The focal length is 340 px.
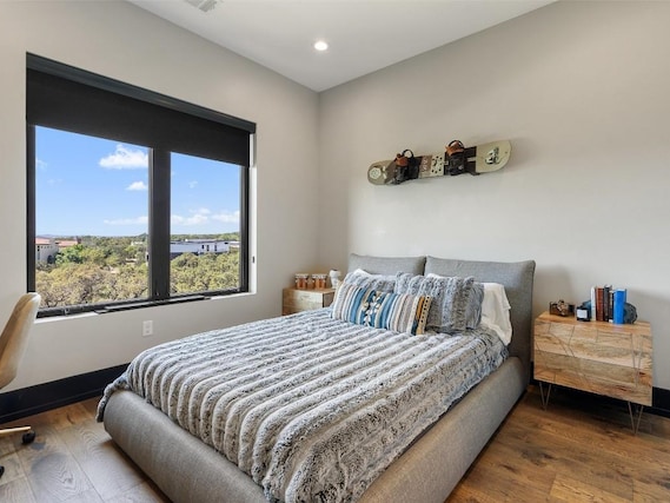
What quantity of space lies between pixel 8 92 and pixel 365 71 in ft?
9.53

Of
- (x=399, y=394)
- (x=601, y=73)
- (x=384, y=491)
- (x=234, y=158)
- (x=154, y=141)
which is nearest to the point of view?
(x=384, y=491)

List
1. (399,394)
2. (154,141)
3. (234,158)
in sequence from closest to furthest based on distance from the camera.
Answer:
(399,394) < (154,141) < (234,158)

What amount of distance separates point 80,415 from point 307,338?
5.28 feet

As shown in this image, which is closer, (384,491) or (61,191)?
(384,491)

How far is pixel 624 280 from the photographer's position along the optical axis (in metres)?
2.32

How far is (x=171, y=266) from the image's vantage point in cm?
315

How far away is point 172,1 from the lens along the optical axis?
2.67m

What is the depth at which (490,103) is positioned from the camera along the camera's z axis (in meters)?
2.88

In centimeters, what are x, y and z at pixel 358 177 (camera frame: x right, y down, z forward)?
(27, -82, 382)

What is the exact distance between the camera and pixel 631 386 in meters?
1.97

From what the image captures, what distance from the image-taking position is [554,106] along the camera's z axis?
2580 millimetres

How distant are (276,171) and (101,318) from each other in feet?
6.83

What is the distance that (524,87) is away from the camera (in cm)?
271

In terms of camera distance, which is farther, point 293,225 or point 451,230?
point 293,225

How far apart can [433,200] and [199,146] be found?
224 cm

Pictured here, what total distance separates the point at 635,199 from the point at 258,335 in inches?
106

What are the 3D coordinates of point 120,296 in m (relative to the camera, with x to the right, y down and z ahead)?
(-1.74, 0.37, 2.89)

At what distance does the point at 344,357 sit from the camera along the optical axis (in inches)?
72.6

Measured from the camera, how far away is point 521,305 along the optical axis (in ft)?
8.32

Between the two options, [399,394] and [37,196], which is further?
[37,196]

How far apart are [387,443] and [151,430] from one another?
1131mm

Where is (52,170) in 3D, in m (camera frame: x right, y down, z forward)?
(-2.04, -0.59, 2.58)
